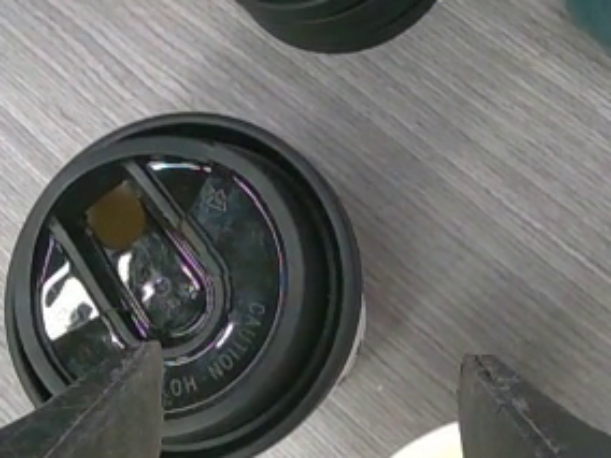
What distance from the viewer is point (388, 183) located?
0.31 meters

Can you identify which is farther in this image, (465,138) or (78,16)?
(78,16)

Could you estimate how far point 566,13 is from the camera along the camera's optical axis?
12.16 inches

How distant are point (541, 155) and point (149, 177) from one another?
0.523 ft

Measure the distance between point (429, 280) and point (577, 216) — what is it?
2.23 inches

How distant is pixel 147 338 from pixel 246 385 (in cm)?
2.7

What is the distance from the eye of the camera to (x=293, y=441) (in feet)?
0.99

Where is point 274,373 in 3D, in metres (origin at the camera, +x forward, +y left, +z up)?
(0.186, 0.007, -0.032)

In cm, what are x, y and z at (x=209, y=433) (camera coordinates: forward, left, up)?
(19.2, 2.2, -4.7)

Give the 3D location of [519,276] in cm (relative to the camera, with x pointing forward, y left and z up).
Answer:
(29.6, -7.6, -1.7)

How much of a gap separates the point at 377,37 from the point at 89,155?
149mm

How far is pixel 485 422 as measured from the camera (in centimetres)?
12.4

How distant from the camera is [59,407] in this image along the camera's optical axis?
0.11 m

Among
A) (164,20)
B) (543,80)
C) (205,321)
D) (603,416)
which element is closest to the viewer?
(205,321)

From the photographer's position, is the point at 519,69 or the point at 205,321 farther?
the point at 519,69

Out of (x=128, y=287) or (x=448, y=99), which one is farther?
(x=448, y=99)

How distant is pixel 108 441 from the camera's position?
111 millimetres

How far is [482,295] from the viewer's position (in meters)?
0.30

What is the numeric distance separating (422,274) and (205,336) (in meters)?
0.13

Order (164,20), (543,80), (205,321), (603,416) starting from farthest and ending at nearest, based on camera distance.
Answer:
(164,20)
(543,80)
(603,416)
(205,321)

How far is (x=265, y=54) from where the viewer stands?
1.087 feet

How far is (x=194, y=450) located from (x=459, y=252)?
5.41 inches

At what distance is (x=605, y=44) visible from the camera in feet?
0.89
